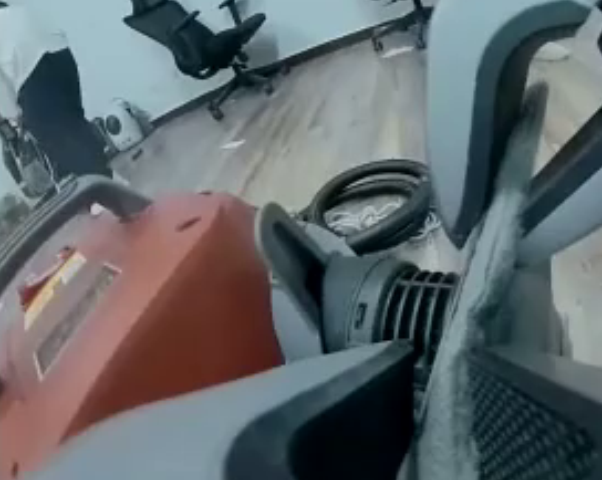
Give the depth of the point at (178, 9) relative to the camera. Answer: Estimated at 231.1 centimeters.
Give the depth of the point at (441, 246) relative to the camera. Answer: Estimated at 61.9 centimeters.
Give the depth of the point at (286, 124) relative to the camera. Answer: Estimated at 156.1 centimeters.
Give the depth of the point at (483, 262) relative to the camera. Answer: Estimated at 11.3 centimeters.
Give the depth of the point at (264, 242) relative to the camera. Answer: Estimated at 14.0 centimeters.
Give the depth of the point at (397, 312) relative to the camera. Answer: Estimated at 13.8 centimeters.
